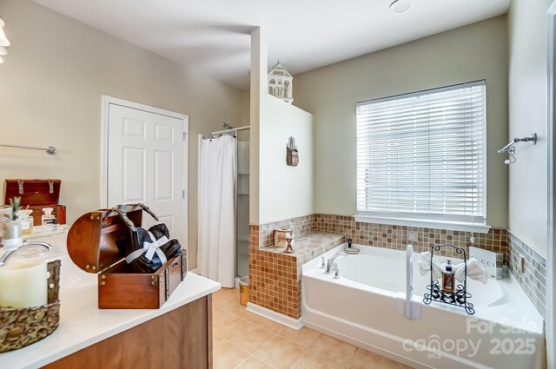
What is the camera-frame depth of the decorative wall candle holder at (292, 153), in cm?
282.8
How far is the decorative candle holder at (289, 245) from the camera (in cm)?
235.2
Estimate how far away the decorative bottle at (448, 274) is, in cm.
177.1
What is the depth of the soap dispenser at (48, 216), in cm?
181.0
